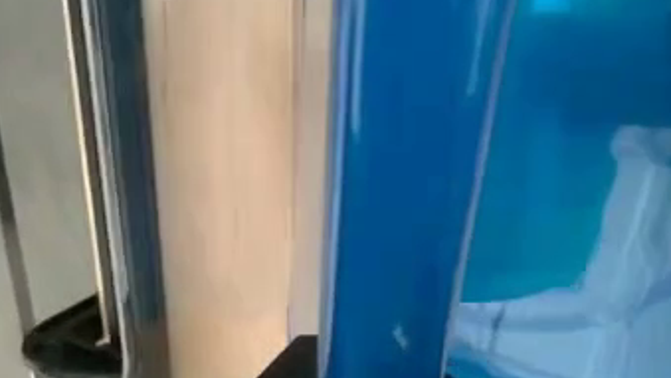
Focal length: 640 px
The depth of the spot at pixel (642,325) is 21 cm.
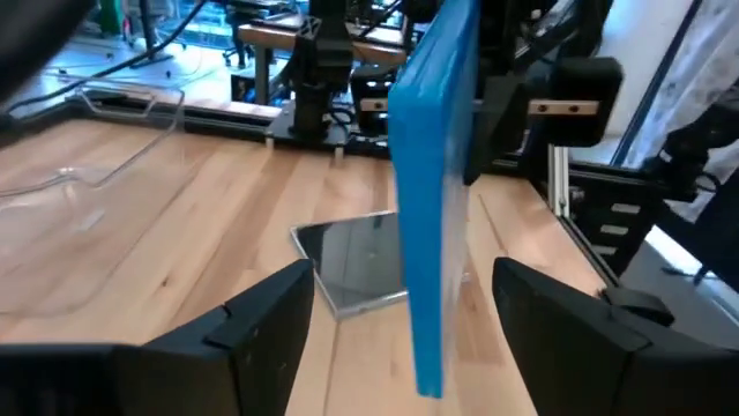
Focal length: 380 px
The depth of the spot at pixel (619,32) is 279 cm.
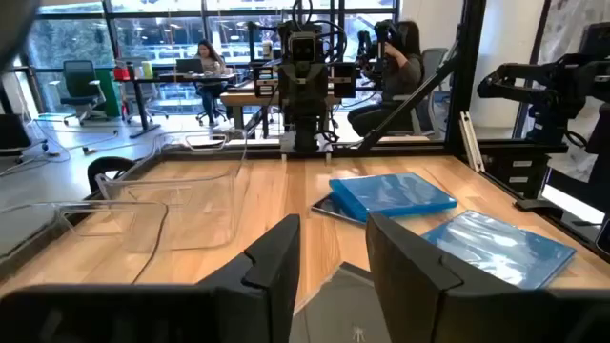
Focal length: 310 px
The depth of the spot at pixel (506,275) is 35 cm.
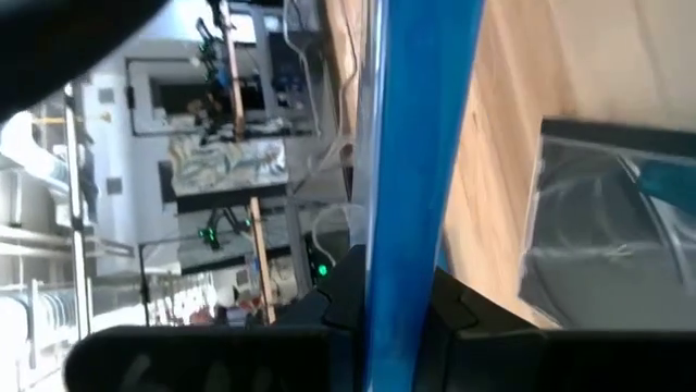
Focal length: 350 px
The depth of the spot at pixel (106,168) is 386 cm.
